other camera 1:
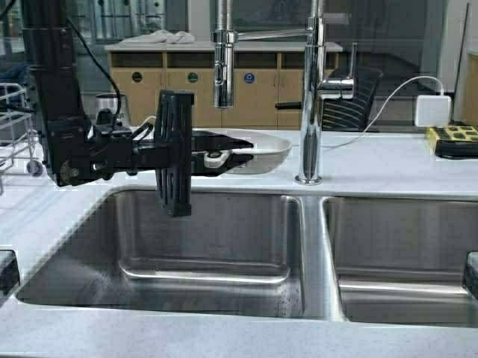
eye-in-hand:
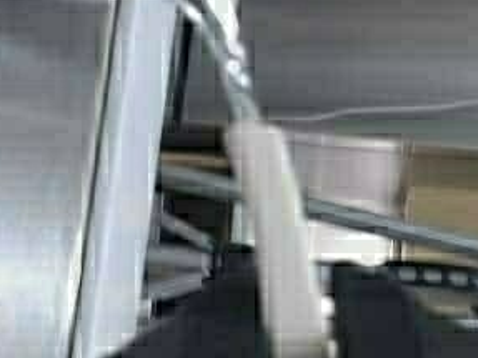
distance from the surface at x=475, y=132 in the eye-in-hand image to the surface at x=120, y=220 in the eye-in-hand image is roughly 122.1 centimeters
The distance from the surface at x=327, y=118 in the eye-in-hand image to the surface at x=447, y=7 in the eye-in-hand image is 27.0 centimeters.
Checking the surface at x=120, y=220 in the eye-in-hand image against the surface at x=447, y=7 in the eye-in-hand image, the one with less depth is the surface at x=120, y=220 in the eye-in-hand image.
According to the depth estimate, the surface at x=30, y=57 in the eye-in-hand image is 68.6 centimeters from the camera.
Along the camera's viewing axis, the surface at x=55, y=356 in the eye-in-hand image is 63.7 centimeters out.
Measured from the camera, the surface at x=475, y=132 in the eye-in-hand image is 179.2 centimeters away.
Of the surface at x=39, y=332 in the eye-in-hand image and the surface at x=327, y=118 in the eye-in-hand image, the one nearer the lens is the surface at x=39, y=332 in the eye-in-hand image.
